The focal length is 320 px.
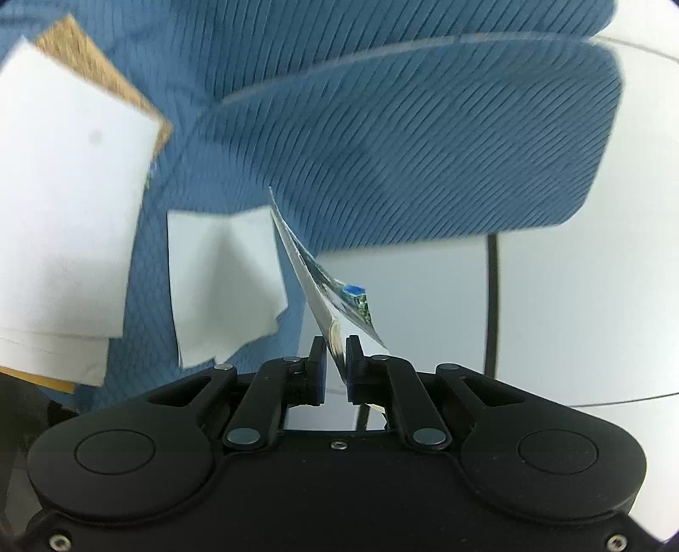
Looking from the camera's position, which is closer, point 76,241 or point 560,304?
point 76,241

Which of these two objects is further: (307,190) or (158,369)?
(307,190)

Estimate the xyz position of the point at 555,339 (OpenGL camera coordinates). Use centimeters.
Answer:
(42.0, -13.4, -49.2)

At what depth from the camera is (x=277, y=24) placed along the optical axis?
0.872 ft

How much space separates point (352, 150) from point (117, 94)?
297 mm

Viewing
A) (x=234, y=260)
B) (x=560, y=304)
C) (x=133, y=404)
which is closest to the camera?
(x=133, y=404)

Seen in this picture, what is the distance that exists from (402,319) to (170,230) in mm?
464

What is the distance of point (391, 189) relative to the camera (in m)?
0.465

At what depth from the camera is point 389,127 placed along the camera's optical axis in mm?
359

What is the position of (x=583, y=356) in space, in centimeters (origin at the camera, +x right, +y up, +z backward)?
(47.8, -16.9, -45.7)

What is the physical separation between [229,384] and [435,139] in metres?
0.381

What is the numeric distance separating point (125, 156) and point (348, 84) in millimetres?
242

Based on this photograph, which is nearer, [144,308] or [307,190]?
[144,308]

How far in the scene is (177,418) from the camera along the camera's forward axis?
61mm

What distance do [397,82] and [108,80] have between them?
299mm

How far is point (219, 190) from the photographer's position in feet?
1.238

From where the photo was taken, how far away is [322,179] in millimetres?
465

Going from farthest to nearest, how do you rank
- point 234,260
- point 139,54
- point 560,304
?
point 560,304 > point 234,260 > point 139,54

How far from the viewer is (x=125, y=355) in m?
0.247

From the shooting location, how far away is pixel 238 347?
40.8cm

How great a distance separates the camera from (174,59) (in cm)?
27.4

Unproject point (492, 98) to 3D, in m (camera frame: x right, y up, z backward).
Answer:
(0.180, 0.199, -0.295)

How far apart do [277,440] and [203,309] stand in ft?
1.062
